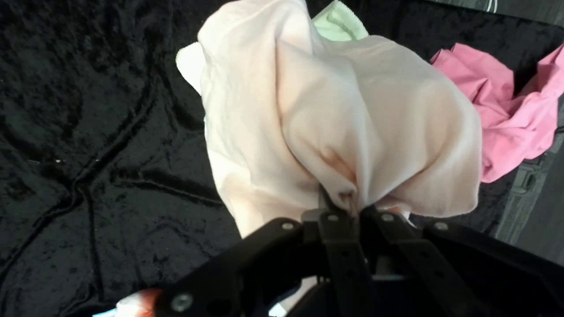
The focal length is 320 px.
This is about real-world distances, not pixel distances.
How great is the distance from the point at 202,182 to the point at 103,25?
0.230m

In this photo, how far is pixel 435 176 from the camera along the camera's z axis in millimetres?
143

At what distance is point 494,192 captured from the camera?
0.473m

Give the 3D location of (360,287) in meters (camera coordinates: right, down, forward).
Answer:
(0.019, 0.032, 0.082)

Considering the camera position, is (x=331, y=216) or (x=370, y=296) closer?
(x=370, y=296)

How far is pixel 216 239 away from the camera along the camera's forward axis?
476 millimetres

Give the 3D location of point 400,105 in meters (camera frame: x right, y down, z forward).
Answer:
(0.053, -0.025, 0.146)

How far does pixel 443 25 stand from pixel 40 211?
59.9cm

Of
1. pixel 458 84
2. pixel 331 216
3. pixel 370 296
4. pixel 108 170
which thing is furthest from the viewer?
pixel 108 170

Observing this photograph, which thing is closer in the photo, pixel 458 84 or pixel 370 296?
pixel 370 296

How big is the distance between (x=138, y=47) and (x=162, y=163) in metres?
0.151

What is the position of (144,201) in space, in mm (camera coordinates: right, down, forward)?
(-198, 58, 457)

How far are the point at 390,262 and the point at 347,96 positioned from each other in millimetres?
71

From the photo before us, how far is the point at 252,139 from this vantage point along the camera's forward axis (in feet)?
0.514

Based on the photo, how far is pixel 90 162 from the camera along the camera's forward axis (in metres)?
0.440

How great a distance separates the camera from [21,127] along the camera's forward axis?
0.425 m

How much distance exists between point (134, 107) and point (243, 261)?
385mm

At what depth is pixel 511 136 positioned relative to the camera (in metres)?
0.370

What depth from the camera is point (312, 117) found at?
14.4 centimetres

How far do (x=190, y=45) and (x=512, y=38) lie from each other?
41.1cm

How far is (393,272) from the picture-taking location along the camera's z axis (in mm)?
105

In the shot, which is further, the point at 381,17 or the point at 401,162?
the point at 381,17

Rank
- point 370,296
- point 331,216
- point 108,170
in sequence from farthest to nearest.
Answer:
point 108,170, point 331,216, point 370,296
